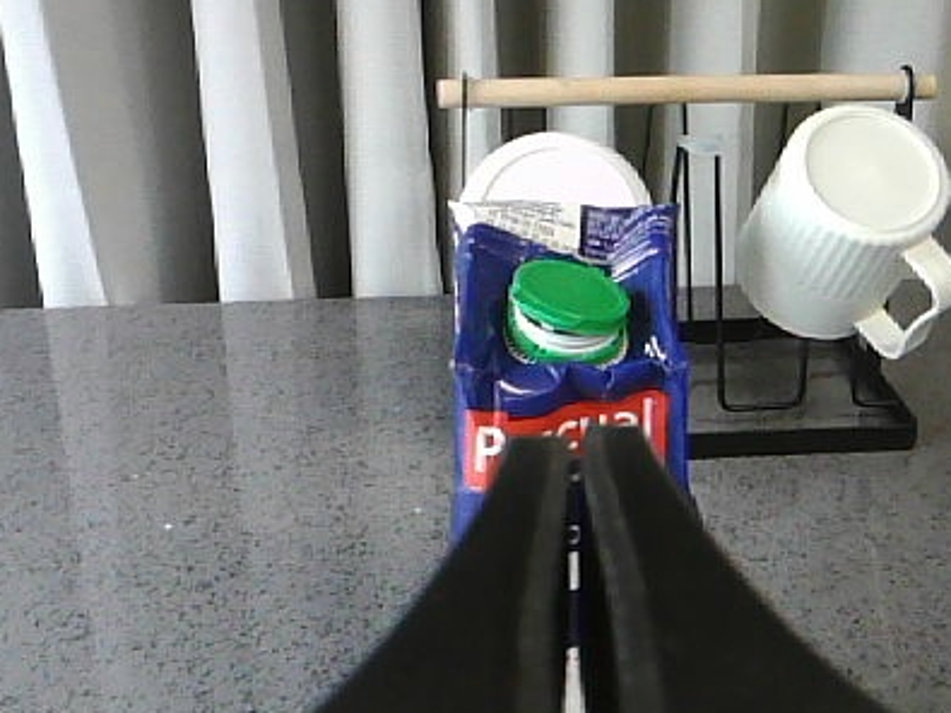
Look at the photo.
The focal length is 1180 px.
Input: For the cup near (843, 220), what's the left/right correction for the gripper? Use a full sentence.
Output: The TCP must translate sideways to align with the cup near (843, 220), by 0.11 m to the right.
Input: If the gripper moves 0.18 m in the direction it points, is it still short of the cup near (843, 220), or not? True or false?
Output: true
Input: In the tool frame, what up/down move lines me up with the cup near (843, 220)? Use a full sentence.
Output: The TCP, moving up or down in gripper coordinates to center on the cup near (843, 220), needs to go 0.11 m down.
